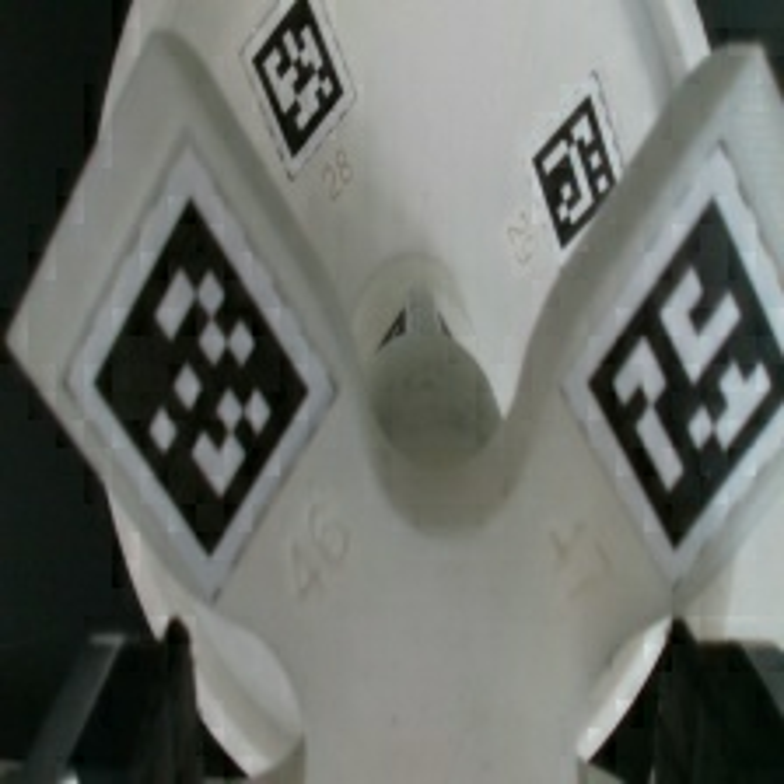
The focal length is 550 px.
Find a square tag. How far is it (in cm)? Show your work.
Pixel: (299, 71)
Edges: (259, 102), (344, 69)
Apparent size = sqrt((344 - 259)^2 + (102 - 69)^2) = 91 px
True size: about 2.7 cm
Distance from the camera = focal length * true size / apparent size = 550 * 2.7 / 91 = 16.3 cm
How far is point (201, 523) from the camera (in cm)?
7.7
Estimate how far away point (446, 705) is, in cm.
8.3
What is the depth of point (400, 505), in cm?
7.8
